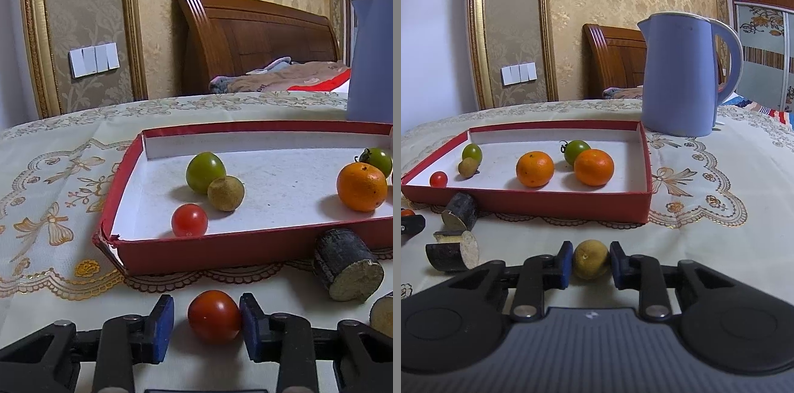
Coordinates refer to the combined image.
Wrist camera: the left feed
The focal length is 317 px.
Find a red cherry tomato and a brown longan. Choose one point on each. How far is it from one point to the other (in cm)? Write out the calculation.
Red cherry tomato: at (188, 220), depth ≈ 20.6 cm
Brown longan: at (226, 194), depth ≈ 23.5 cm
Offset across the image ≈ 3.3 cm
Depth offset = 23.5 - 20.6 = 2.9 cm
Distance = √(offset across the image² + depth offset²) = √(3.3² + 2.9²) = 4.4 cm
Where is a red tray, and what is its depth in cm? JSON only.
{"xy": [209, 247], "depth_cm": 17.8}
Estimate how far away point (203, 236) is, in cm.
17.3
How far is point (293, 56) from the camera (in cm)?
163.2
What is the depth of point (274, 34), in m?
1.45
